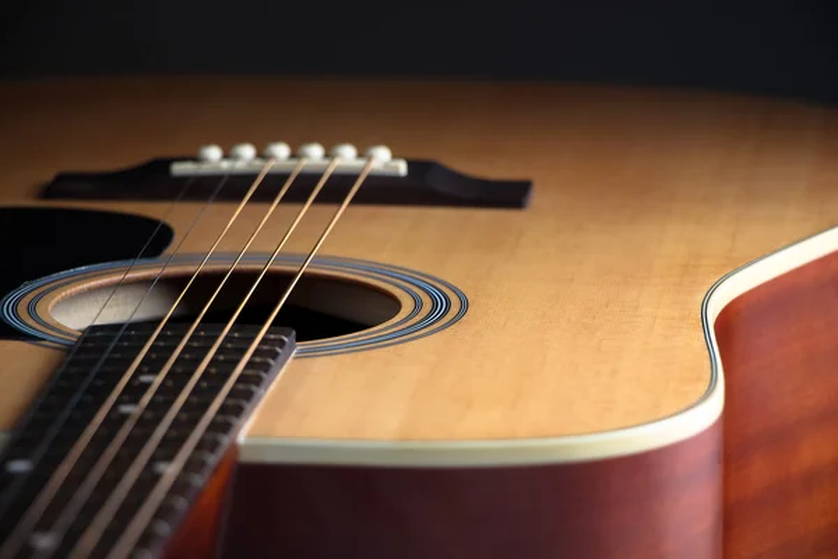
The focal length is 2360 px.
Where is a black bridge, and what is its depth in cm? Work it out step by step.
Location: (334, 192)
Endpoints: (49, 183), (531, 187)
Span in pixels = √((531 - 49)² + (187 - 183)²) = 482 px
Actual span ≈ 16.1 cm
Depth = focal length · actual span / span in pixels = 2360 · 16.1 / 482 = 78.8 cm
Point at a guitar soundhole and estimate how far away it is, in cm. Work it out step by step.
Location: (299, 310)
Endpoints: (59, 299), (400, 305)
Span in pixels = √((400 - 59)² + (305 - 299)²) = 341 px
Actual span ≈ 10.1 cm
Depth = focal length · actual span / span in pixels = 2360 · 10.1 / 341 = 69.9 cm
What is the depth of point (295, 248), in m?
0.717
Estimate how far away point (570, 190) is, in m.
0.801
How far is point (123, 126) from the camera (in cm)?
91.1
